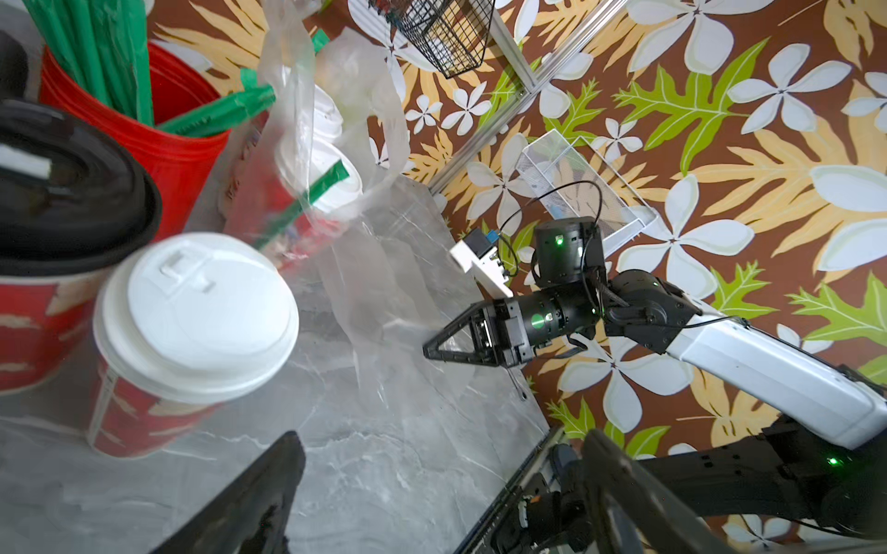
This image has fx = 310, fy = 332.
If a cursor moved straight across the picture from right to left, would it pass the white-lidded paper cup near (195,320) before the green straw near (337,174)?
no
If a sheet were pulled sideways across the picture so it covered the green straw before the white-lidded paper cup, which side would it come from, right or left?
right
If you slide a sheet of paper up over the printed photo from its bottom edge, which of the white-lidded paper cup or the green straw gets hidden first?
the white-lidded paper cup
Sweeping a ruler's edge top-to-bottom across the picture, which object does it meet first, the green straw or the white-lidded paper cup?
the green straw
